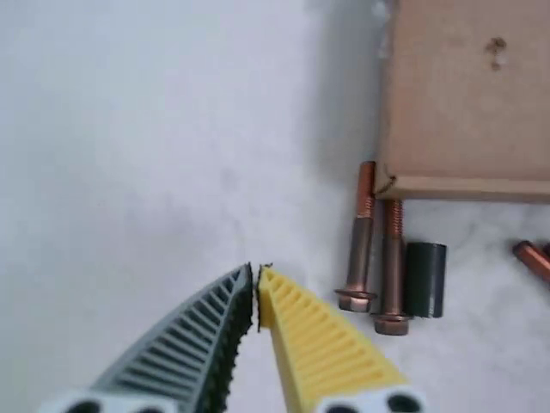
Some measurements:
Q1. Could you estimate how far the cardboard box at 465,185 is from the camera, in inches? Roughly is fine.
A1. 6 inches from the camera.

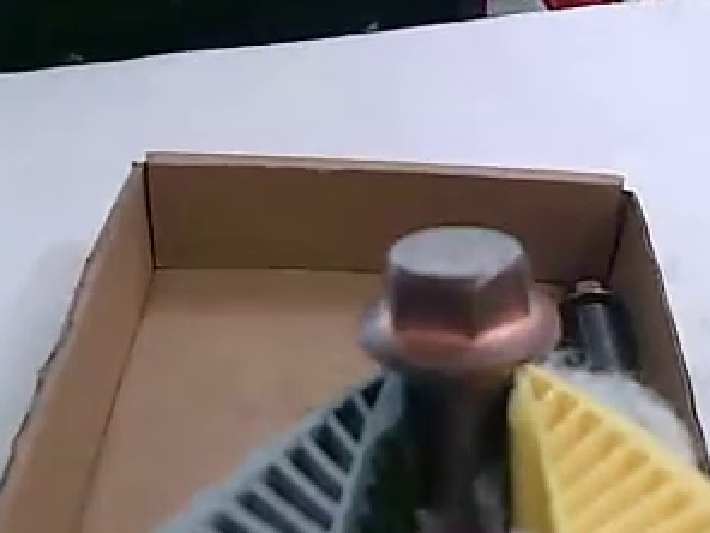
Q2. Could you estimate how far pixel 89,320 is from the camera, in inches? Roughly is fine.
A2. 12 inches from the camera.

